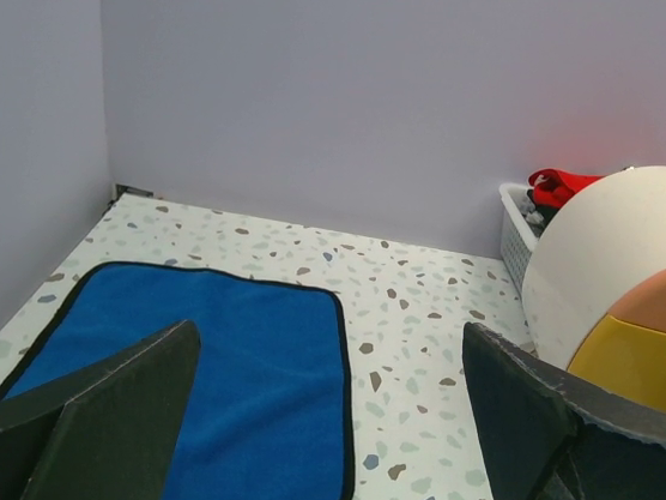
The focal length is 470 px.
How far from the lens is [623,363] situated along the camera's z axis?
32.4 centimetres

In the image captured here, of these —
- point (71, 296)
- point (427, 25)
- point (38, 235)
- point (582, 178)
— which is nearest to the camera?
point (71, 296)

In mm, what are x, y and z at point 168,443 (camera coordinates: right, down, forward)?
(-44, 51, 124)

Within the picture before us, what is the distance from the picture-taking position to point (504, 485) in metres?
0.11

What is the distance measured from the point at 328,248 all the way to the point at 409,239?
152 mm

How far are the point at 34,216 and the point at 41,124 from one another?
0.10 meters

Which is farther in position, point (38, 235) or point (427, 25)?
point (427, 25)

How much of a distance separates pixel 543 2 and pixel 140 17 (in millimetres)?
504

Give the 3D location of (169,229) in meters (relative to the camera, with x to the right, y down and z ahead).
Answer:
(-0.213, -0.026, 0.619)

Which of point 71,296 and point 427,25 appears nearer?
point 71,296

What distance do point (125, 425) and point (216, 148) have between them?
0.61 m

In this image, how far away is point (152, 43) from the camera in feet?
1.99

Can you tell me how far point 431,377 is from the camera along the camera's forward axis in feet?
1.58

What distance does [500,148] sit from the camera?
668 millimetres

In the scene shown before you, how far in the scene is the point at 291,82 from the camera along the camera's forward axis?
2.054 feet

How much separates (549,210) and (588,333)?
0.951 feet

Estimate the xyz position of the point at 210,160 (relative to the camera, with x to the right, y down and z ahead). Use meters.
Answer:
(-0.176, -0.129, 0.683)

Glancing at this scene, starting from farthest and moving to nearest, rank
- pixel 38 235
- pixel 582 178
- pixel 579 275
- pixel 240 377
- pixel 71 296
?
pixel 582 178, pixel 38 235, pixel 71 296, pixel 240 377, pixel 579 275

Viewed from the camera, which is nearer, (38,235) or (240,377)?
(240,377)

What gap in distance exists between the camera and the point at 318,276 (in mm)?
593

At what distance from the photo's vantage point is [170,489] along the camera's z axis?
0.33 metres

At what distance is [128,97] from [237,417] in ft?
1.55

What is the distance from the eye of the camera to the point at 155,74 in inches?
24.71
